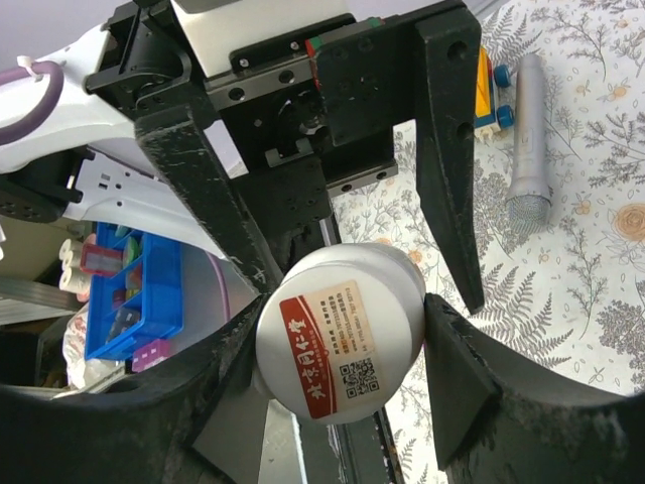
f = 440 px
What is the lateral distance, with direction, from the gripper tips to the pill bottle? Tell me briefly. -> 0.002 metres left to line up with the pill bottle.
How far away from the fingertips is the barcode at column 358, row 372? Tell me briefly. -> Estimated at 0.037 metres.
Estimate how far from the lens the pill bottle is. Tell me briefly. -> About 0.114 metres from the camera.
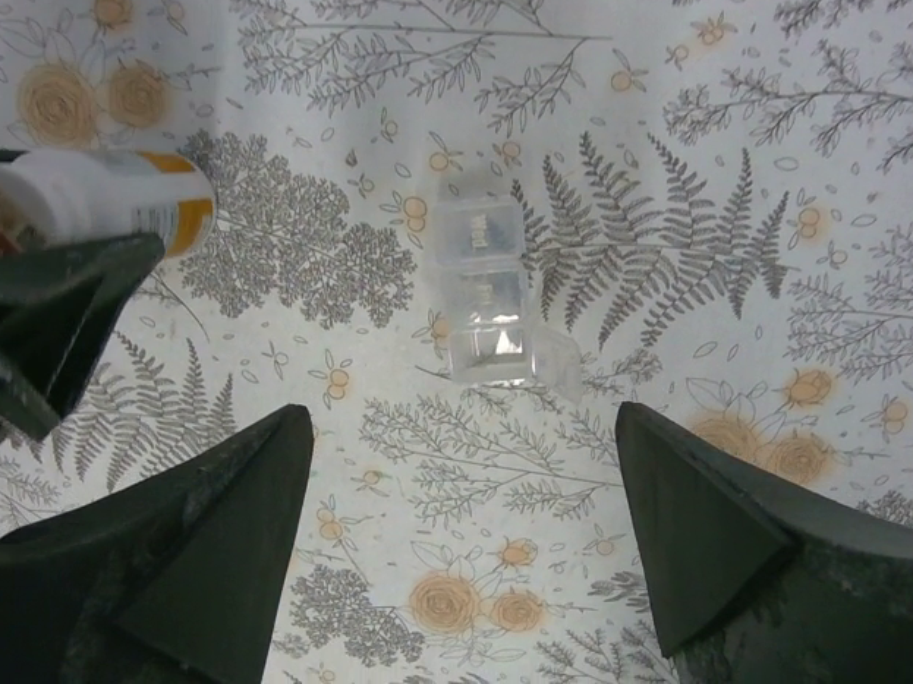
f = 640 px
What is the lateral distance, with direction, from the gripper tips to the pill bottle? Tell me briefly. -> 0.137 metres left to line up with the pill bottle.
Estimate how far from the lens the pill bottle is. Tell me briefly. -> About 0.216 metres from the camera.
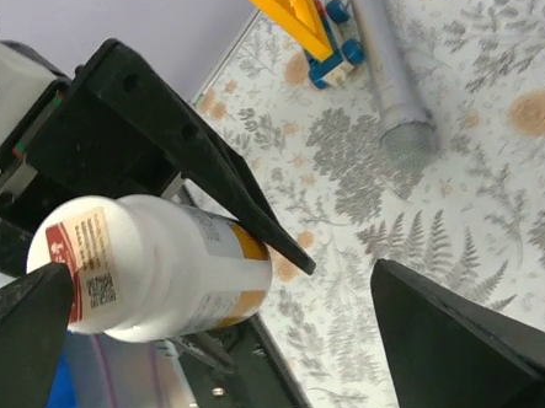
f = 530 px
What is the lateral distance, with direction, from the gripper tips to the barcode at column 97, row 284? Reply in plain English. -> 0.035 metres left to line up with the barcode at column 97, row 284.
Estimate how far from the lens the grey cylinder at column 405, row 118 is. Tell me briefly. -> About 0.477 metres from the camera.
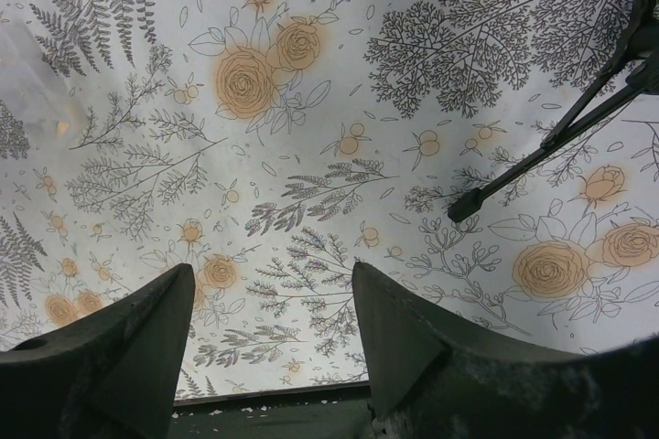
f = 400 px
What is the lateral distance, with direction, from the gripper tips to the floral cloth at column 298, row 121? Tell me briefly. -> 0.016 metres right to line up with the floral cloth.
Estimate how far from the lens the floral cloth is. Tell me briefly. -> About 0.253 metres from the camera.
